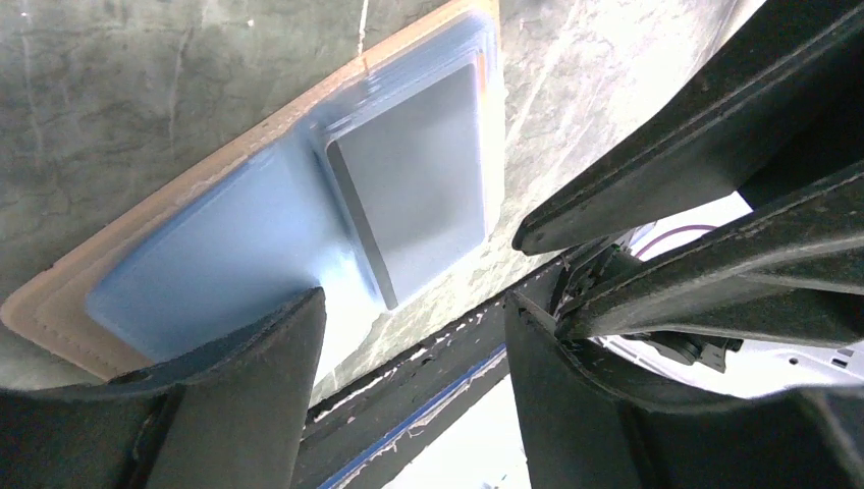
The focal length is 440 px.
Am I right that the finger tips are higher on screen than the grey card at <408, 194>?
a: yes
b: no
b
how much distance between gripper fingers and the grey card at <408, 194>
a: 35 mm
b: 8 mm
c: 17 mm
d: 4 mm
a
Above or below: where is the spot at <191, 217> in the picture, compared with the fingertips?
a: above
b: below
a
